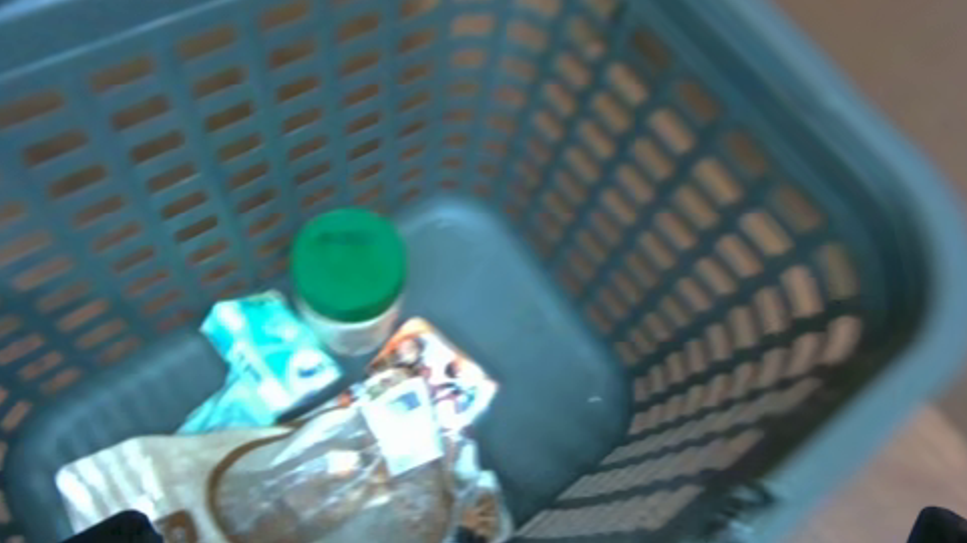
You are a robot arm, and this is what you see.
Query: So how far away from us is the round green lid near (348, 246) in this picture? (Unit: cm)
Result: The round green lid near (348, 246) sits about 38.5 cm away.
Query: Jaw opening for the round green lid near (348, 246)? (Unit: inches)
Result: 2.5 in
